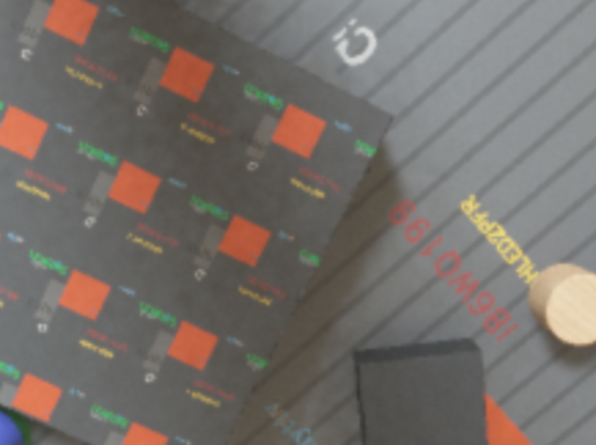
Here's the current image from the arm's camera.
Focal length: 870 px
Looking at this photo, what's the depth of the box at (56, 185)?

0.368m

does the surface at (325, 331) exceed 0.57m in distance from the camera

no

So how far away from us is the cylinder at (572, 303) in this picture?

0.418m

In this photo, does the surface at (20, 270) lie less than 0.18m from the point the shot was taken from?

no

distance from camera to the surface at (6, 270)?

0.372m

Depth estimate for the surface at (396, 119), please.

0.433m

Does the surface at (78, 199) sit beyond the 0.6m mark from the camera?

no

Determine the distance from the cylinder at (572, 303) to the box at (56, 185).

0.245m

